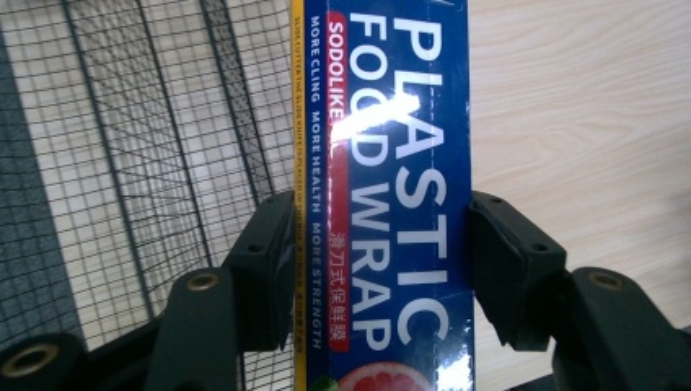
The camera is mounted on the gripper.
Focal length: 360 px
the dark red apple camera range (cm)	not in frame
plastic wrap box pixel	[383, 196]
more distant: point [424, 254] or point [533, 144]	point [533, 144]
